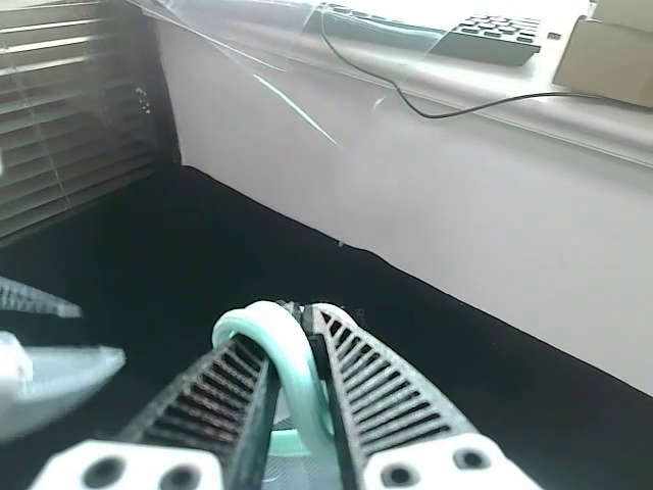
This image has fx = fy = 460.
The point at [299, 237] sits 66 centimeters from the camera.
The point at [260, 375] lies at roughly 11 centimeters from the camera.
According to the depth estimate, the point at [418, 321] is 55 centimeters from the camera.
